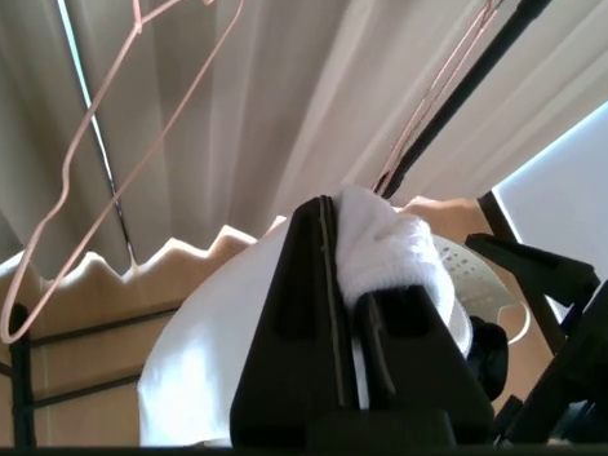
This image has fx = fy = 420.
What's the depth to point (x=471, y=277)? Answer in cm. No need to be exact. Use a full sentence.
Seen from the camera, point (x=471, y=277) lies at a depth of 134 cm.
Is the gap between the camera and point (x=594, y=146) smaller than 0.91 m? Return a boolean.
false
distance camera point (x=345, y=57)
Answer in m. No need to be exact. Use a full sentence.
Point (x=345, y=57) appears at a camera distance of 0.84 m.
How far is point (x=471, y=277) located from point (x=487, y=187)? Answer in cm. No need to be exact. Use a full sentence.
distance from point (x=471, y=277) to point (x=487, y=187) is roughly 58 cm
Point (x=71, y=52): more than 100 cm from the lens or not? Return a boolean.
false
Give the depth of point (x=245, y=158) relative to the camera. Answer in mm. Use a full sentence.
The estimated depth of point (x=245, y=158) from the camera is 1059 mm.
